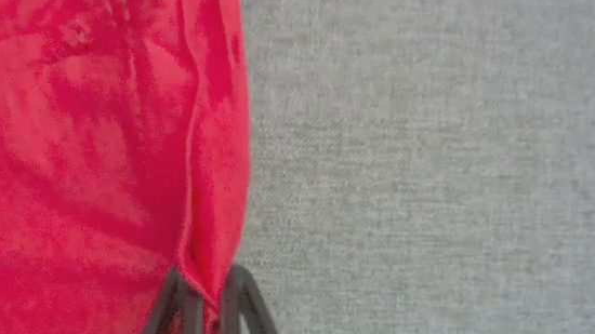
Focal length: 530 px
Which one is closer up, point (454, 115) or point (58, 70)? point (58, 70)
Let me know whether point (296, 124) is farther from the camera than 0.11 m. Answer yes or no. yes
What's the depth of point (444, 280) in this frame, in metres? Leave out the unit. 0.140
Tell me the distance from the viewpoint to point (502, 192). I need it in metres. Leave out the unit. 0.146
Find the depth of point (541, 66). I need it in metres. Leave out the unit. 0.152
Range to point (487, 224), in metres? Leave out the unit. 0.144
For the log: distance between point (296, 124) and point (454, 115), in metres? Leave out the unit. 0.040
